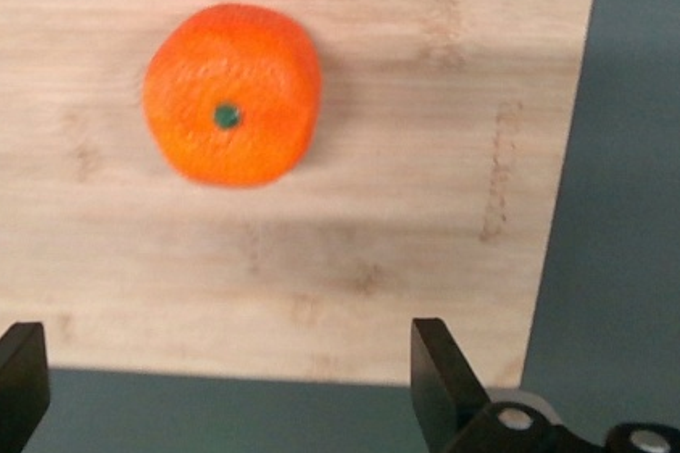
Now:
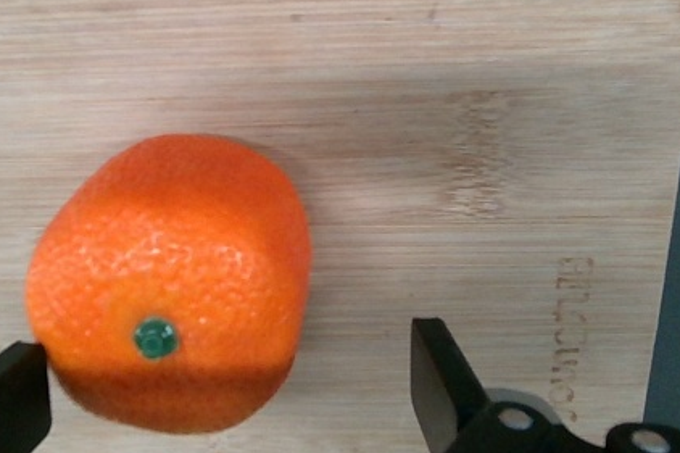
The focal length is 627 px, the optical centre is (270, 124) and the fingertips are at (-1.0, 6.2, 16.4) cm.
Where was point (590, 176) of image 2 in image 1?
[523, 43]
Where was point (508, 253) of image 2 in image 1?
[464, 97]
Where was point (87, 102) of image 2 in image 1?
out of view
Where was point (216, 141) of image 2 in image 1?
[270, 5]
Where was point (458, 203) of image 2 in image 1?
[432, 59]
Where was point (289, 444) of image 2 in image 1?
[304, 233]
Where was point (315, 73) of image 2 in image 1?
out of view
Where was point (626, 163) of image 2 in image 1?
[547, 35]
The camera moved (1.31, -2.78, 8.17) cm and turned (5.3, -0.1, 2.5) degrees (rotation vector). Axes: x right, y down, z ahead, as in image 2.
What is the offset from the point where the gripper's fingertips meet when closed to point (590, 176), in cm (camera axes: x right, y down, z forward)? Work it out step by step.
Match in image 1: (523, 43)
Lens distortion: small
With the camera's turn undone = (523, 43) rotated by (-5.3, 0.1, -2.5) degrees = (520, 91)
Disparity in y = 91 - 176 = -85 px
Pixels from centre = 91 - 124 = -33 px
Depth = (focal length * move down - pixels from centre * move ahead) / disparity = (627 * (-2.78) - (-33) * 8.17) / (-85) = (-1743.06 - (-269.61)) / (-85) = -1473.45 / (-85) = 17.3 cm
Right of the camera = (x - centre x) * depth / focal length = (590 - 270) * 17.3 / 627 = 8.8 cm
Down from the camera = (y - centre y) * depth / focal length = (176 - 124) * 17.3 / 627 = 1.4 cm
From the fingertips = (right, down, depth) - fingertips = (8.8, 1.4, 17.3) - (-1.0, 6.2, 16.4) = (9.8, -4.8, 0.9) cm
Would the fingertips close on that exact spot? no
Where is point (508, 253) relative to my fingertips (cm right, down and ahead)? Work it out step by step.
Match in image 1: (464, 97)
Lens distortion: small
With the camera's turn undone = (464, 97) rotated by (-5.3, 0.1, -2.5) degrees = (465, 147)
Disparity in y = 147 - 253 = -106 px
Pixels from centre = 147 - 124 = 23 px
Depth = (focal length * move down - pixels from centre * move ahead) / disparity = (627 * (-2.78) - 23 * 8.17) / (-106) = (-1743.06 - 187.91) / (-106) = -1930.97 / (-106) = 18.2 cm
Right of the camera = (x - centre x) * depth / focal length = (508 - 270) * 18.2 / 627 = 6.9 cm
Down from the camera = (y - centre y) * depth / focal length = (253 - 124) * 18.2 / 627 = 3.7 cm
From the fingertips = (right, down, depth) - fingertips = (6.9, 3.7, 18.2) - (-1.0, 6.2, 16.4) = (7.9, -2.5, 1.8) cm
Would the fingertips close on that exact spot? no
